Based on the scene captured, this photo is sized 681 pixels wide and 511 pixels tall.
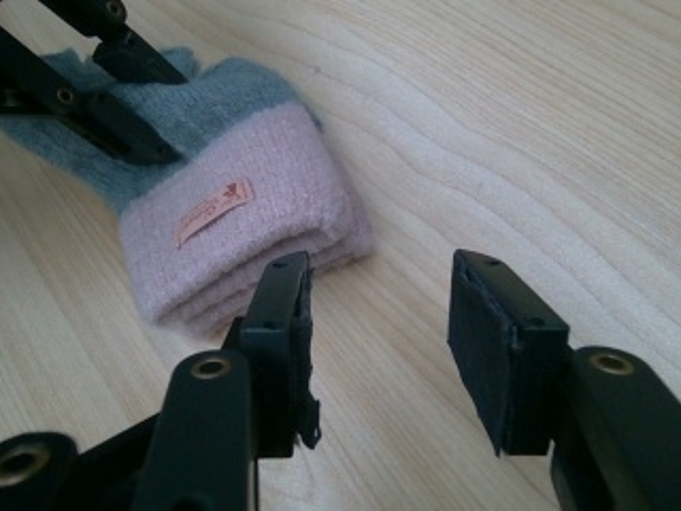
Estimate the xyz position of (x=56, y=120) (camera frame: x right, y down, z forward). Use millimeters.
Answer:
(-102, -49, 166)

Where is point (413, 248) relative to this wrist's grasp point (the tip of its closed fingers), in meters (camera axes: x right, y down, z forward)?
(0.018, -0.009, 0.062)

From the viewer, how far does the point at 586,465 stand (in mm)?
64

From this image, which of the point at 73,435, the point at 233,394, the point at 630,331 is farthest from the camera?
the point at 73,435

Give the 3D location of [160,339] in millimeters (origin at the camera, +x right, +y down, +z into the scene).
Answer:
(-70, 33, 180)

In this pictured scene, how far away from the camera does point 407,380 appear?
6.26 inches

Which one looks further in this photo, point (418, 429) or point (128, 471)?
point (418, 429)

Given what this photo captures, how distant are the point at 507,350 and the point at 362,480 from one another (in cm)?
10.0

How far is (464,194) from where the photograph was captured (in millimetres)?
177

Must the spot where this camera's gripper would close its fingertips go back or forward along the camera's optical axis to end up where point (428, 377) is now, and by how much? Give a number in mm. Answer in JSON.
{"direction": "forward", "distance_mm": 46}

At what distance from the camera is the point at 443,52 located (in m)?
0.200

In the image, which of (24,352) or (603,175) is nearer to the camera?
(603,175)

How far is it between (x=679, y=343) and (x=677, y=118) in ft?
0.280

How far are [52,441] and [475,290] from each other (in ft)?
0.230

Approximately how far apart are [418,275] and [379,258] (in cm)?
1.6

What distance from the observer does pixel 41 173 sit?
0.722ft

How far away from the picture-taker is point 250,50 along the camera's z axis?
22.1 cm

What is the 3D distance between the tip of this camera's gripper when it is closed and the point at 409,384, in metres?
0.061

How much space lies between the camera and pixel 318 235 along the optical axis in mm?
160

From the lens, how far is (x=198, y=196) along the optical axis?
0.559 feet

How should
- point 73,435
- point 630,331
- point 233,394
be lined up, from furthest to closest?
point 73,435 → point 630,331 → point 233,394

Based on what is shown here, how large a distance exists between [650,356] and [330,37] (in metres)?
0.182

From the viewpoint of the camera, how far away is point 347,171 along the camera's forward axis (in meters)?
0.190

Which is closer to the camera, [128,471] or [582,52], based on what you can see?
[128,471]

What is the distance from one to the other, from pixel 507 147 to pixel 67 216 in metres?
0.193

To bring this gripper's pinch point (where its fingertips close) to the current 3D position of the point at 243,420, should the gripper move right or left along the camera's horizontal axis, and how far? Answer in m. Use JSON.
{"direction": "left", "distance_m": 0.021}

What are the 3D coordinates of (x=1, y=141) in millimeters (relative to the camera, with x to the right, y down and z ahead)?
(-171, -57, 232)
